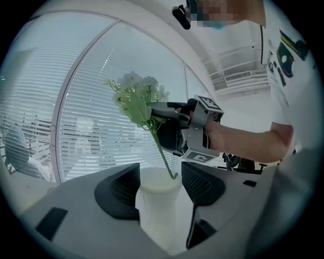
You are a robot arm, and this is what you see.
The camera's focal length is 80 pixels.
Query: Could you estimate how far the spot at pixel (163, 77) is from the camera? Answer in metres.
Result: roughly 0.687 metres
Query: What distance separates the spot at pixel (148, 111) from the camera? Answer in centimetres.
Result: roughly 16.1 centimetres
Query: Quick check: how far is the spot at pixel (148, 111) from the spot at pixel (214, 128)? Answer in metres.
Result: roughly 0.149 metres
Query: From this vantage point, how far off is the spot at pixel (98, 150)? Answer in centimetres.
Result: roughly 34.1 centimetres
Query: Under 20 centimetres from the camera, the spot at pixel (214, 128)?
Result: yes
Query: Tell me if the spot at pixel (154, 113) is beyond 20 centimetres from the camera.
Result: no
